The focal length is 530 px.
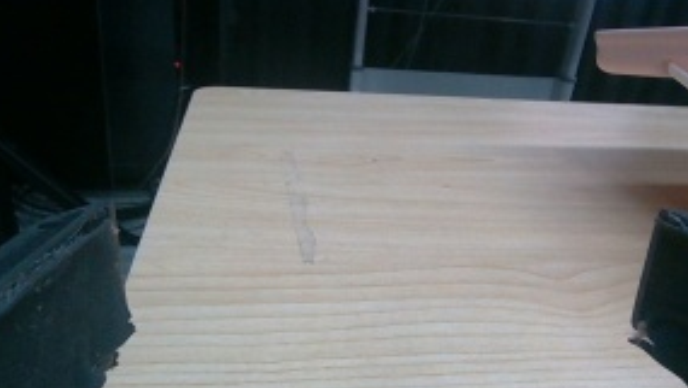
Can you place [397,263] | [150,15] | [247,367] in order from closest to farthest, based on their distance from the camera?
1. [247,367]
2. [397,263]
3. [150,15]

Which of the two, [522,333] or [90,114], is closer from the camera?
[522,333]

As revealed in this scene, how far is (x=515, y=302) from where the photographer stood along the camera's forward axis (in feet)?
0.734

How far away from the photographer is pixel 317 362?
0.593 ft

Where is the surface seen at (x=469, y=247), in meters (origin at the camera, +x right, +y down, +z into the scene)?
(0.062, 0.027, 0.262)

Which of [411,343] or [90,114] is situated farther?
[90,114]

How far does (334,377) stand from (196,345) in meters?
0.050

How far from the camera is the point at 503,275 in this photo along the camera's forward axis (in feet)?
0.790

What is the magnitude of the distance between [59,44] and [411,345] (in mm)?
960

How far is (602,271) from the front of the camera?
0.827 ft

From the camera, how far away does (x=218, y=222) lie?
0.856 feet

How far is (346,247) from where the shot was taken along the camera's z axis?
0.252 metres

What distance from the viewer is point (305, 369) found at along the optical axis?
17.7 cm

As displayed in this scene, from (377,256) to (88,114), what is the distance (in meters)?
0.928

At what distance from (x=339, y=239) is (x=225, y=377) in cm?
10.1

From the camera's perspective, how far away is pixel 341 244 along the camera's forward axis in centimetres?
25.3

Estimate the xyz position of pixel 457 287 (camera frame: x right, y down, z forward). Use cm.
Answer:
(4.9, 4.1, 23.0)

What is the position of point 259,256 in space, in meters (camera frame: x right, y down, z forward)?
(-0.039, 0.029, 0.238)

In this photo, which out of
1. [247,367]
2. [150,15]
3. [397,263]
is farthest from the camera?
[150,15]

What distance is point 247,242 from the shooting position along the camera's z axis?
9.76 inches

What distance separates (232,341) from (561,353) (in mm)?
122

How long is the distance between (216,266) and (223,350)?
0.053 meters

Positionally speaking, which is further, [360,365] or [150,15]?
[150,15]
